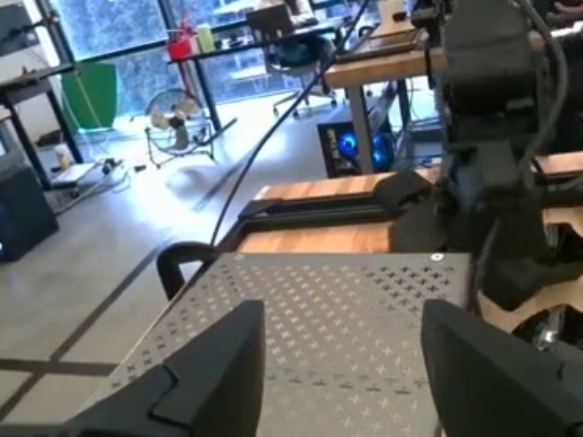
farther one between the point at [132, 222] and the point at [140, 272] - The point at [132, 222]
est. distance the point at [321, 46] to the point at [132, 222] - 2.17 metres
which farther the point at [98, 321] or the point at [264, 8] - The point at [264, 8]
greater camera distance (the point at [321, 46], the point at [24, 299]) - The point at [321, 46]
